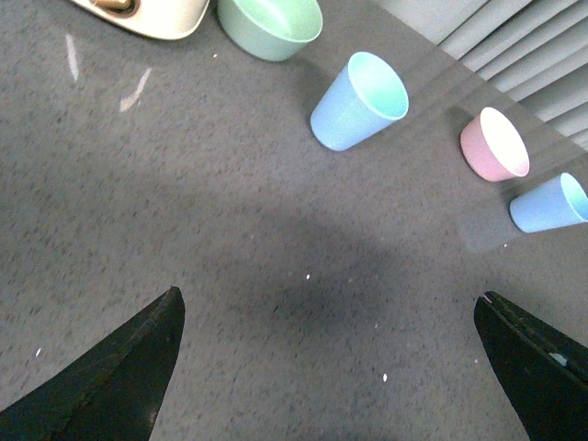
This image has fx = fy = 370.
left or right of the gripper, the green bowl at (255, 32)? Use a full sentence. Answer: To line up with the green bowl at (255, 32), the gripper must shift left.
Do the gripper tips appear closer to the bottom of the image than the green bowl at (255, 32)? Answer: Yep.
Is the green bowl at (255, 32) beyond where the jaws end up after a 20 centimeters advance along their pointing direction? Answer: Yep
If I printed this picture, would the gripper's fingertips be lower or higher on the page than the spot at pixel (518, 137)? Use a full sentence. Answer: The gripper's fingertips are lower in the picture.
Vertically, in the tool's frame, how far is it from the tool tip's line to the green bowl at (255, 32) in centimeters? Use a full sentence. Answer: In the wrist view, the vertical jog that puts the tool tip in line with the green bowl at (255, 32) is 5.5 centimeters up.
